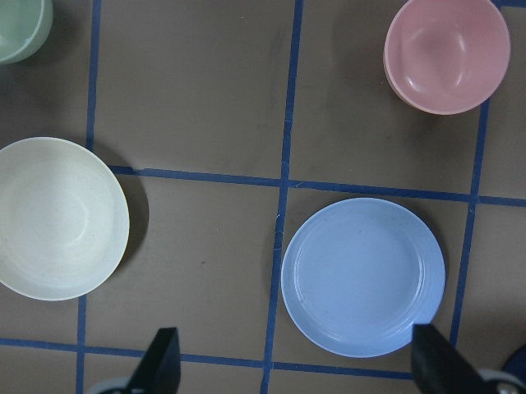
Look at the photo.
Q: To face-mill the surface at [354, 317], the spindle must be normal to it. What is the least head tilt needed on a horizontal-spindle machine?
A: Approximately 89 degrees
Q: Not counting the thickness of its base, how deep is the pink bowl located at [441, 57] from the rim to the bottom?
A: Approximately 0.045 m
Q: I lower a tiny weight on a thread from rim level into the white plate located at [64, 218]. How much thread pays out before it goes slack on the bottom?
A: Approximately 0.019 m
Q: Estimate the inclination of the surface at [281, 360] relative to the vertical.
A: Approximately 90 degrees
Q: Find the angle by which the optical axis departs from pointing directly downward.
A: Approximately 6 degrees
